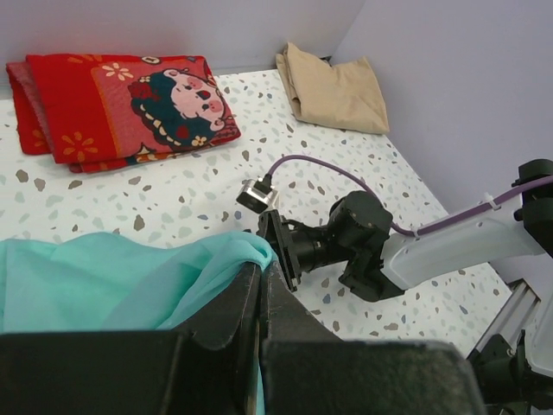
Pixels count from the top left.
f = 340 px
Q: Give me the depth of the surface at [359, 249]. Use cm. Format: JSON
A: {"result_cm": 43.9}
